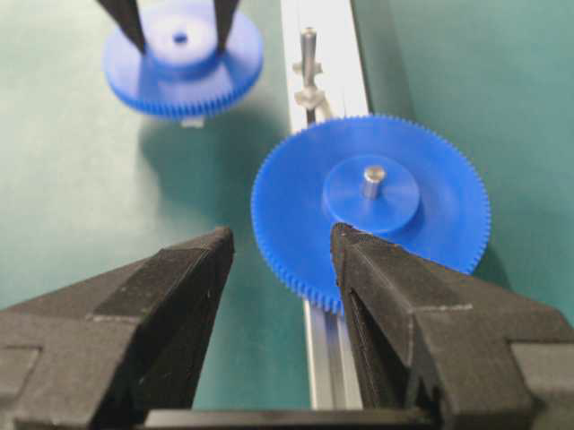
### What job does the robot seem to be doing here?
It seems to be putting gears onto pegs or taking them off.

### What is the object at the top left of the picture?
It is a round blue plastic gear with a raised hub.

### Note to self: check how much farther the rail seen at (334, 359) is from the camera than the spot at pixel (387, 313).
0.236 m

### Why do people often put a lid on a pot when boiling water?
The lid keeps heat in, so the water boils sooner.

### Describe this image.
Dark gripper fingers reach in from the bottom toward blue plastic gears and a silver metal rail with pegs on a green surface, while another dark gripper is at the top left.

